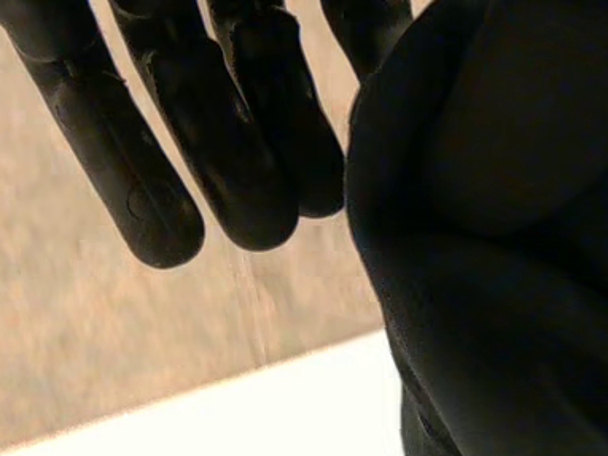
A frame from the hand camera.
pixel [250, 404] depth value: 64.0 centimeters
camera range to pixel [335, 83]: 75.6 centimeters
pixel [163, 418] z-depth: 65.1 centimeters
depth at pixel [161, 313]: 70.4 centimeters
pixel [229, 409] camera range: 63.7 centimeters
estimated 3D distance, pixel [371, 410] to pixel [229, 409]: 15.7 centimeters
